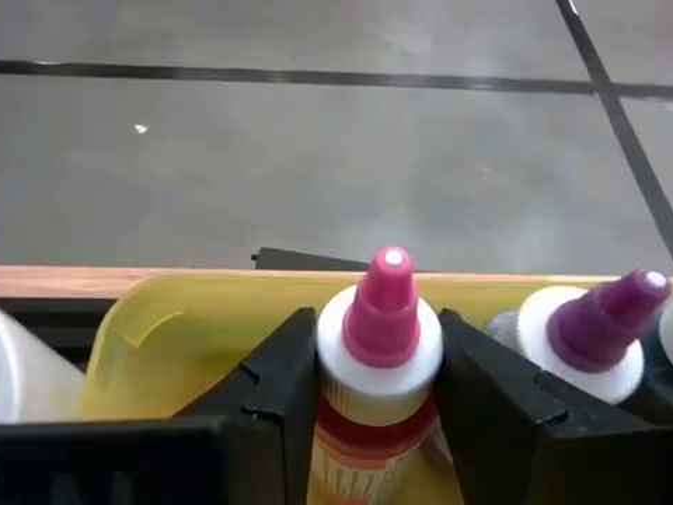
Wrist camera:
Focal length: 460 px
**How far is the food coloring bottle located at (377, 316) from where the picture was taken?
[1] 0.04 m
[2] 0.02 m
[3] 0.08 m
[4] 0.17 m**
3

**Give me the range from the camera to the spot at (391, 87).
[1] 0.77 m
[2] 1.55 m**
2

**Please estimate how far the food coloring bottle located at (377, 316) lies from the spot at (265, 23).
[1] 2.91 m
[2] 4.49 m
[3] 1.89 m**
3

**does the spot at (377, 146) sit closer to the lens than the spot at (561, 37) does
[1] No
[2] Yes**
2

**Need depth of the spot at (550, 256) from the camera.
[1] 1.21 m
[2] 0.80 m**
1

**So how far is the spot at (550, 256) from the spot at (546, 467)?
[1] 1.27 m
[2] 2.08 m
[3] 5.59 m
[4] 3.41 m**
1

